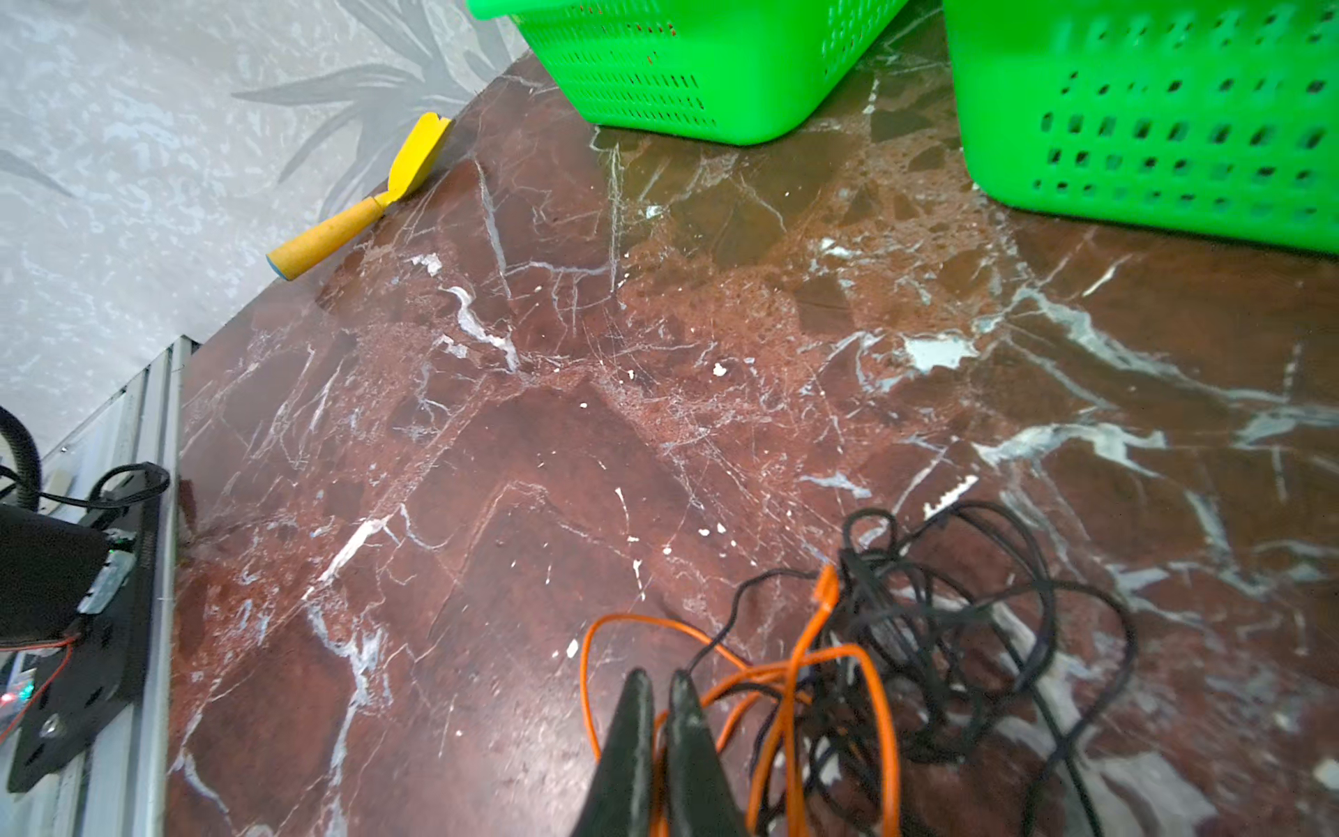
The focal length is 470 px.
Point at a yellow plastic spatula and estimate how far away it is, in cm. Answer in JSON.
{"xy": [295, 257], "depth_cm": 41.0}
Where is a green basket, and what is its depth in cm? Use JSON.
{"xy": [1151, 111], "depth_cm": 12.0}
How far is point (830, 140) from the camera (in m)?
0.241
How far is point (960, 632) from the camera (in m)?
0.123
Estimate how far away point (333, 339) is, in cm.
35.8
